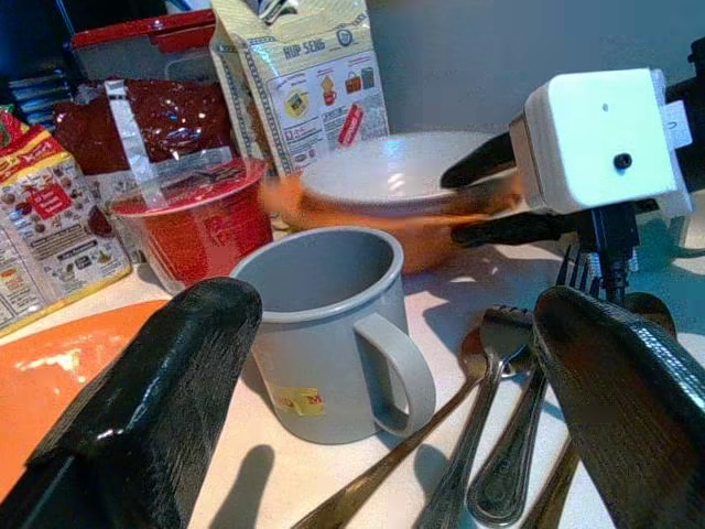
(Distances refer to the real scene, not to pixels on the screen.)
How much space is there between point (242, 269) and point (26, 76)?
408 mm

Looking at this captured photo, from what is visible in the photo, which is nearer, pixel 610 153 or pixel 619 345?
pixel 619 345

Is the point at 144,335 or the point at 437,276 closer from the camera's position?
the point at 144,335

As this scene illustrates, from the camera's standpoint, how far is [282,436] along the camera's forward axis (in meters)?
0.22

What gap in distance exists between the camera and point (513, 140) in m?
0.16

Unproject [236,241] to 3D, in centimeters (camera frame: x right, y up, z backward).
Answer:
(-9.6, 1.7, -35.3)

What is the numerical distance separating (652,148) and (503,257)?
18.9 centimetres

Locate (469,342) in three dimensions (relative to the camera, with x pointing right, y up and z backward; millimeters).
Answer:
(62, -44, -246)

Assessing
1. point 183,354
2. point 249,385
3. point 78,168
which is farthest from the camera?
point 78,168

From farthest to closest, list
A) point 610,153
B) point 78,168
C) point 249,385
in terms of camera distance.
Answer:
point 78,168
point 249,385
point 610,153

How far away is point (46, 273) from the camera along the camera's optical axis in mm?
373

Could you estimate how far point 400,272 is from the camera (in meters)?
0.19

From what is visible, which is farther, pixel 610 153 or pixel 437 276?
pixel 437 276

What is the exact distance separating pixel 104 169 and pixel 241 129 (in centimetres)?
12.8

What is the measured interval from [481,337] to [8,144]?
410 millimetres

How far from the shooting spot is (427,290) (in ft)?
1.01

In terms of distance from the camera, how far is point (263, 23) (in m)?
0.39

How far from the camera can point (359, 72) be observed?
0.42m

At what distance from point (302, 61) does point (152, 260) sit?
0.21 metres

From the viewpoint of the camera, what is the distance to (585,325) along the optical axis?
0.08 m

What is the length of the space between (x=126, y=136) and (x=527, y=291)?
1.156ft

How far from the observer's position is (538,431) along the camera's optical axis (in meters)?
0.19

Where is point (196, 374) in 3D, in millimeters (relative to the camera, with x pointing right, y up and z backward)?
(-25, -17, -69)
